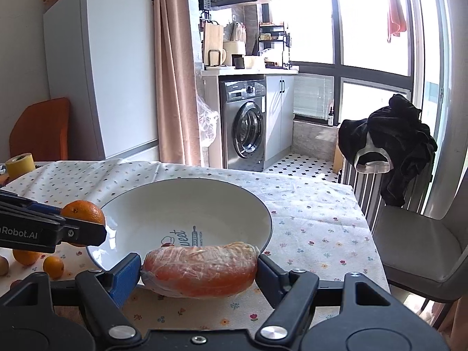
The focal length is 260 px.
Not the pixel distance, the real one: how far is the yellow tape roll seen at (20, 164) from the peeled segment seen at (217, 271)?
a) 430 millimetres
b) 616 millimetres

b

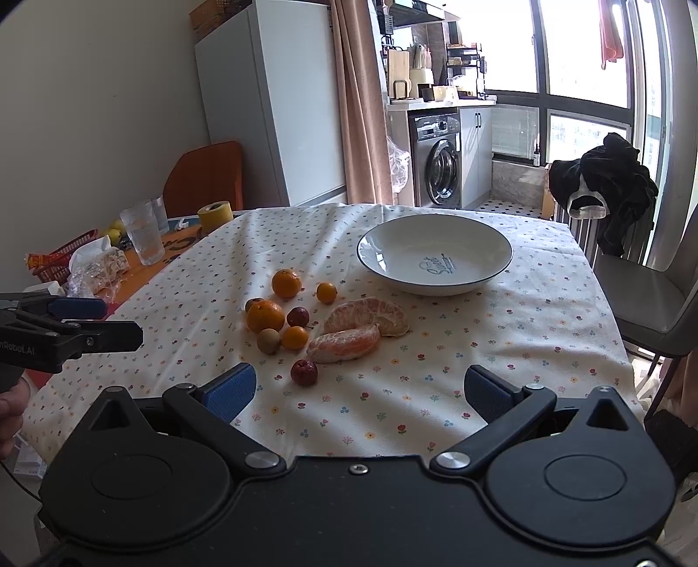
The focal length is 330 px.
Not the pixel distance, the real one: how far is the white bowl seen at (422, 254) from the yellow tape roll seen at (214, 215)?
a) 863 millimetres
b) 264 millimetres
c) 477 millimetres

c

